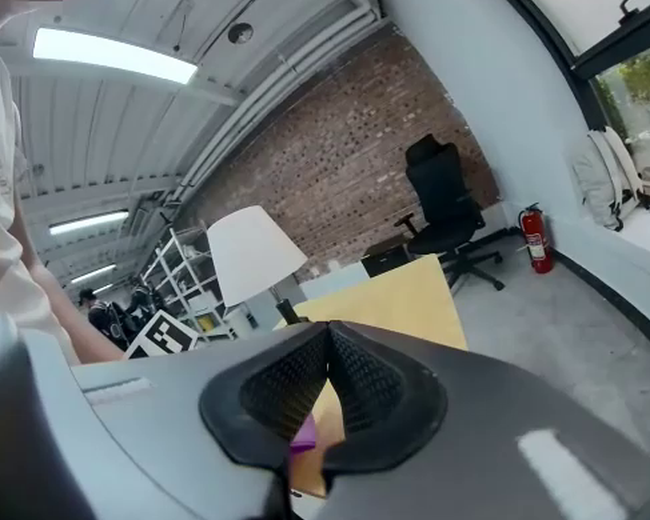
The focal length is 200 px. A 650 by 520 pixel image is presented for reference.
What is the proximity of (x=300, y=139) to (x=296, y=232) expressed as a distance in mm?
1157

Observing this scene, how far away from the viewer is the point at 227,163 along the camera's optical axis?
258.8 cm

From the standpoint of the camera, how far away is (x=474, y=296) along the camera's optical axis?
130.3cm

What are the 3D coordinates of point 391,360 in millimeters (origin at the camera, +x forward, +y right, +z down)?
(74, 25, 39)

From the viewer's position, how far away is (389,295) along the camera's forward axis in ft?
1.784

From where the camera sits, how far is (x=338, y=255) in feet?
8.065

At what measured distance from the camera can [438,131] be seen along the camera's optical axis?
1516 millimetres

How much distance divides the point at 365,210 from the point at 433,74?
1.587 metres

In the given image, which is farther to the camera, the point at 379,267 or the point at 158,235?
the point at 158,235

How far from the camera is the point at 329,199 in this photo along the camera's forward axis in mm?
2223

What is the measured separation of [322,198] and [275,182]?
681 mm

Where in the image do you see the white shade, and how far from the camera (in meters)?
[254,251], 0.391 meters

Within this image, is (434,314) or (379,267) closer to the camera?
(434,314)

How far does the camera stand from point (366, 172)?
1.947 meters

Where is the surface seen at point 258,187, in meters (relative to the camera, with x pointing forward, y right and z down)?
(2.530, -0.912, -0.963)

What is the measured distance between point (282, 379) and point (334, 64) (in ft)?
8.569

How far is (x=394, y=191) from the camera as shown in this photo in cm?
191.7

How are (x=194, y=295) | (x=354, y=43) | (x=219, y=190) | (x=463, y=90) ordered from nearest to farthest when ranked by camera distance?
(x=463, y=90) < (x=354, y=43) < (x=219, y=190) < (x=194, y=295)
